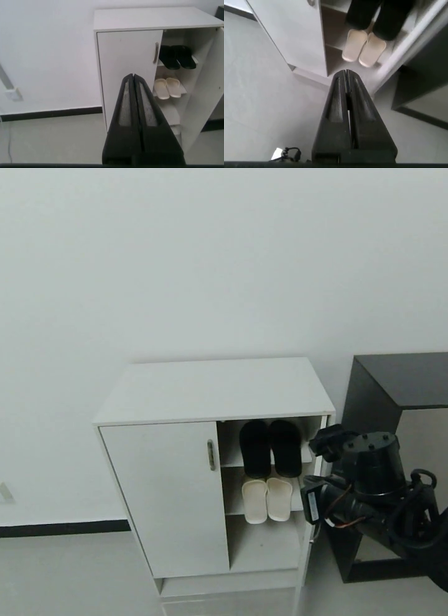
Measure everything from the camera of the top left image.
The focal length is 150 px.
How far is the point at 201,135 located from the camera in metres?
1.153

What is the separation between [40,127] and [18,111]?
22.1 centimetres

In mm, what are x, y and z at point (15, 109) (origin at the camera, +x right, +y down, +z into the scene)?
(-770, 204, 1263)

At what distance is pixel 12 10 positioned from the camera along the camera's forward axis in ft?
2.680

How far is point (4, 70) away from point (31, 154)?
2.012 feet

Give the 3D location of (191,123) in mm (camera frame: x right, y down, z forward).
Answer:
(523, 257, 974)

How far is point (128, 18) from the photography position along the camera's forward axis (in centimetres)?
68.6

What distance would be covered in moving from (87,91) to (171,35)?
2.402 ft

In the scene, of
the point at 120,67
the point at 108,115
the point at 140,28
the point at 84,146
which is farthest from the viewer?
the point at 84,146

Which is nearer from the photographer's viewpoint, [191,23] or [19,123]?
[191,23]

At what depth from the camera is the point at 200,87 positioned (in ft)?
2.731

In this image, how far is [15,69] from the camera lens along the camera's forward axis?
1030 millimetres

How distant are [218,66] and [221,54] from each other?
0.196 ft

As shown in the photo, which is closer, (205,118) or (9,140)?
(205,118)

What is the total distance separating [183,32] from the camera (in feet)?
3.148

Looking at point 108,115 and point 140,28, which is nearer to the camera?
point 140,28

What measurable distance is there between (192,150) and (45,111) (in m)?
1.195

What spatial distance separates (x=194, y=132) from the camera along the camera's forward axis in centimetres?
94.0

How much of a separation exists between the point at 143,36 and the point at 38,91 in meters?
0.897

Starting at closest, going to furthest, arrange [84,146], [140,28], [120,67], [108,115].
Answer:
[140,28] → [120,67] → [108,115] → [84,146]

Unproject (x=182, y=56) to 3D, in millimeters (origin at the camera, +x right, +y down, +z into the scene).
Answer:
(407, -161, 863)

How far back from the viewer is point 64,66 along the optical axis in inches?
41.20

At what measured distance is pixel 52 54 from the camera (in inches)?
38.91
